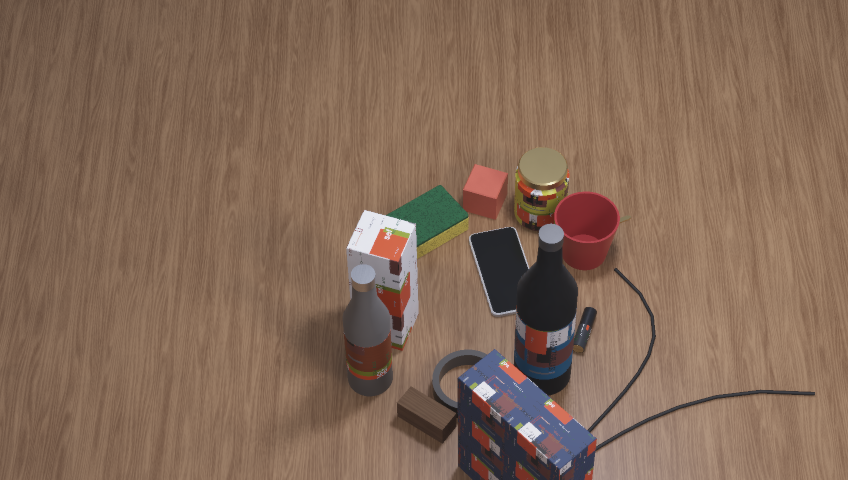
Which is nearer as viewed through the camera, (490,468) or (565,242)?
(490,468)

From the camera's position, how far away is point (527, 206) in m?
2.516

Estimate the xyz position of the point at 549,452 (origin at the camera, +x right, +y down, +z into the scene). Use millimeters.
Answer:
(145, 245, 2102)

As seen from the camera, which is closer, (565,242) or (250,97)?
(565,242)

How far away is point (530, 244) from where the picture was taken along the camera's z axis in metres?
2.545

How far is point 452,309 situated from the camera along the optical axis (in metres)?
2.480

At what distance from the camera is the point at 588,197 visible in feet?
8.209

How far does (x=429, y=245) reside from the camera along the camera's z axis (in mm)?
2526

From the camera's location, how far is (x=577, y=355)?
2432 mm

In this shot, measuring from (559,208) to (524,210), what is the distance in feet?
0.202

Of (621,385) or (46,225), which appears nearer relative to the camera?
(621,385)

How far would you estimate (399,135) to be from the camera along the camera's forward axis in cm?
267.0

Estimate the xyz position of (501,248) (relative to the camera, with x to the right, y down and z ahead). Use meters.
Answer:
(0.108, 0.012, 2.531)

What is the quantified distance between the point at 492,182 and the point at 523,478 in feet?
1.694

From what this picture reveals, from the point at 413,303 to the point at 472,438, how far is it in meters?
0.257

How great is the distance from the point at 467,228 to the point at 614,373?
0.307m

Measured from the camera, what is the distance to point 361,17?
9.240 ft
